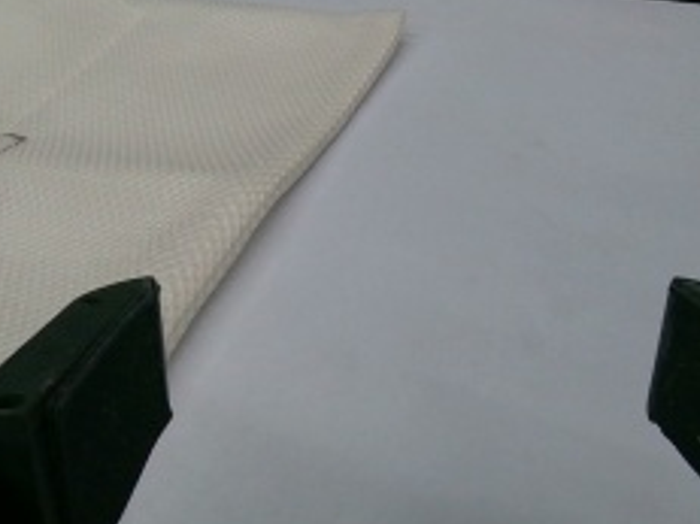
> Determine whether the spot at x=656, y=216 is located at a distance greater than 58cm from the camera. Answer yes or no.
no
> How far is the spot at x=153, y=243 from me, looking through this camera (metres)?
0.236m, roughly.
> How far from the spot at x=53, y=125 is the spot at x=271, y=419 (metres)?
Somewhere around 0.187m.
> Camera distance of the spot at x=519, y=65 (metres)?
Roughly 0.329m.
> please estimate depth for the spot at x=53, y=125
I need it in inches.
11.6in or so.
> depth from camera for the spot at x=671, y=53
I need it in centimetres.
33.7cm.
